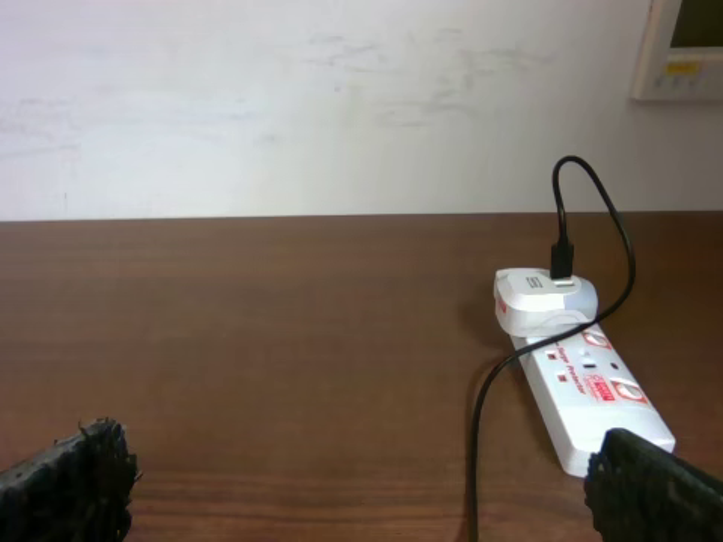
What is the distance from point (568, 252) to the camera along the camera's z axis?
1.164ft

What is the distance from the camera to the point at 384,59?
538 millimetres

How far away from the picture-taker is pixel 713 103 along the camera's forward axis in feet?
1.829

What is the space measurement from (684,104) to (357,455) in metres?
0.550

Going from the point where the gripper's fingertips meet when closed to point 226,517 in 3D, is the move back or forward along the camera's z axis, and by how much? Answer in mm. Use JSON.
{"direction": "forward", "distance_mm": 173}

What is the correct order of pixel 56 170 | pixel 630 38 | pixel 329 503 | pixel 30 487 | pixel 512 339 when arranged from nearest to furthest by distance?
pixel 30 487 < pixel 329 503 < pixel 512 339 < pixel 630 38 < pixel 56 170

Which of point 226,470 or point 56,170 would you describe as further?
point 56,170

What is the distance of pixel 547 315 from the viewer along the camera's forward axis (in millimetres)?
349

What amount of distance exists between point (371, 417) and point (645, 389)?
0.199 metres

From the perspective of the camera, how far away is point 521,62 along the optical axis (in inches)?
21.21

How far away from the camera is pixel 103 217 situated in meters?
0.627

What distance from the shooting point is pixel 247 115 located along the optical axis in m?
0.566

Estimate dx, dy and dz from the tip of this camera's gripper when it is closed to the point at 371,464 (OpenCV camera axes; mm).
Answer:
(5, 83, 202)

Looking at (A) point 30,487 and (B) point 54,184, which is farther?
(B) point 54,184

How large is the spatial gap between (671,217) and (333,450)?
21.20 inches

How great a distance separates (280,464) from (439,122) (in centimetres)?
42.4

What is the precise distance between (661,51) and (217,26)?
480 mm

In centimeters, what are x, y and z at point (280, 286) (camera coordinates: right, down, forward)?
(-7.8, 1.5, 47.7)

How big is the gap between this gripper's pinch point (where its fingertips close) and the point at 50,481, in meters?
0.052

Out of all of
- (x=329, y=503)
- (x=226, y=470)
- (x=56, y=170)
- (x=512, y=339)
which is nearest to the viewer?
(x=329, y=503)

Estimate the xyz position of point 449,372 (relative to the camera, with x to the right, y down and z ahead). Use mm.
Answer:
(66, 76, 366)

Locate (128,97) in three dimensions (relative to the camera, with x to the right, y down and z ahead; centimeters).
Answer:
(-26.5, -19.8, 55.5)

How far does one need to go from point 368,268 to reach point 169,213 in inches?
11.29

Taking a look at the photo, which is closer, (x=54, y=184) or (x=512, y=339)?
(x=512, y=339)

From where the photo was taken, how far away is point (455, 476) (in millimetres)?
288

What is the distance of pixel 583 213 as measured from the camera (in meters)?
0.625

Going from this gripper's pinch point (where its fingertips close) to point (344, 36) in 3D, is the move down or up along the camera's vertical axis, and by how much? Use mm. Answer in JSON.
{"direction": "up", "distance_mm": 288}
